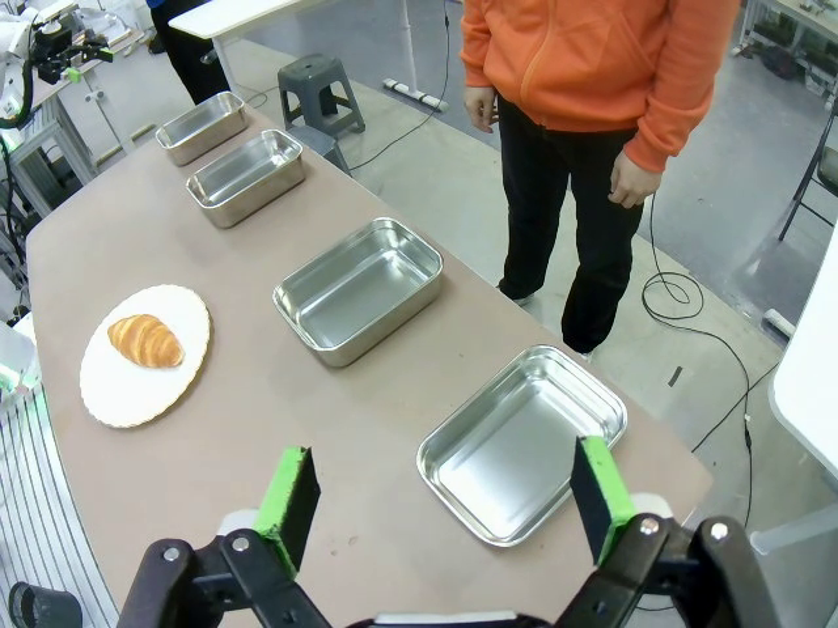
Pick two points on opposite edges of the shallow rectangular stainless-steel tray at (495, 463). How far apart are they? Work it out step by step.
Real size ≈ 18.4 cm
Edge pixels: (453, 511), (589, 375)
Size in the image = √((589 - 453)² + (511 - 375)²) = 192 px
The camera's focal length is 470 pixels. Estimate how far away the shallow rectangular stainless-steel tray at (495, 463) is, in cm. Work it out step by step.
Distance from the camera = focal length × real size / size in the image = 470 × 18.4 / 192 = 45.0 cm
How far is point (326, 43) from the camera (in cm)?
297.6
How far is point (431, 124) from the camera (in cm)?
222.9
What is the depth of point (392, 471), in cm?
45.9
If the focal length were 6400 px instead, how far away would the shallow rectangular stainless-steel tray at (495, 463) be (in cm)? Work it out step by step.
Distance from the camera = focal length × real size / size in the image = 6400 × 18.4 / 192 = 613.3 cm
